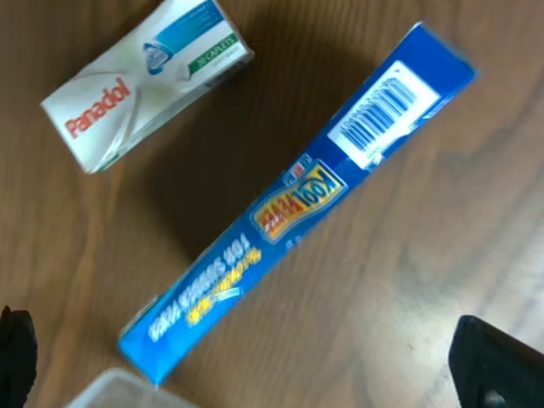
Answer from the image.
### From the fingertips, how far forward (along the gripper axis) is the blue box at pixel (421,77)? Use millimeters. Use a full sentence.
Projected onto the approach axis, the distance from the fingertips to the blue box at pixel (421,77) comes to 69 millimeters.

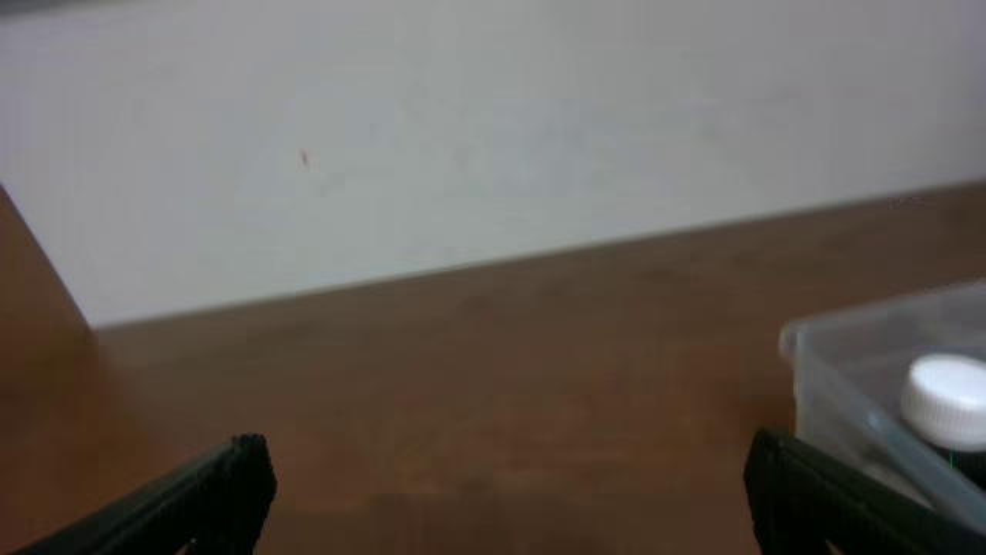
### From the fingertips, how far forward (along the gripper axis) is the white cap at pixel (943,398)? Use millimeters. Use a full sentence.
Projected onto the approach axis, the distance from the fingertips to the white cap at pixel (943,398) comes to 73 millimeters.

